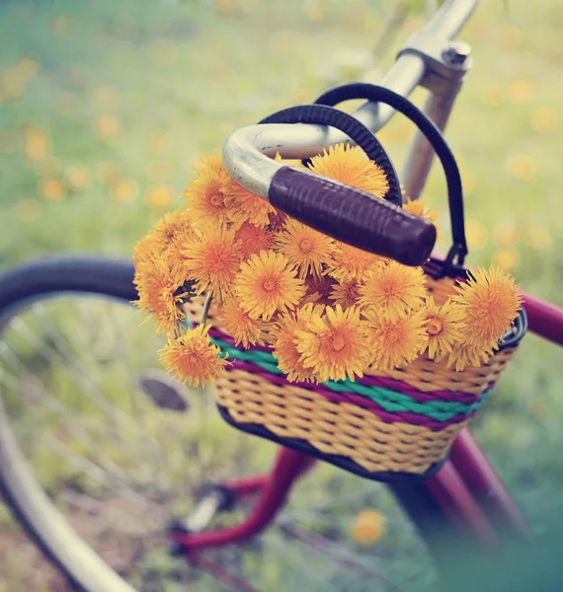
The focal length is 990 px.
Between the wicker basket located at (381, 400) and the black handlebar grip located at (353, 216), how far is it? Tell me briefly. Around 18.5 cm.
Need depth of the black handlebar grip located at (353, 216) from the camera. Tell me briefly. Approximately 56.4 cm.
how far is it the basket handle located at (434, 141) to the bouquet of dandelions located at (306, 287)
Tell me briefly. Approximately 14.5 cm.
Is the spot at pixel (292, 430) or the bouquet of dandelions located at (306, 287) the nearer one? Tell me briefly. The bouquet of dandelions located at (306, 287) is closest.
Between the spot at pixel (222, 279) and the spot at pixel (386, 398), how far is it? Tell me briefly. About 15.1 cm.
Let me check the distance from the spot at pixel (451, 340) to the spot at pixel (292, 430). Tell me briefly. That's roughly 17.3 cm.
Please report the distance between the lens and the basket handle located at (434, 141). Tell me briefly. About 68.8 cm.
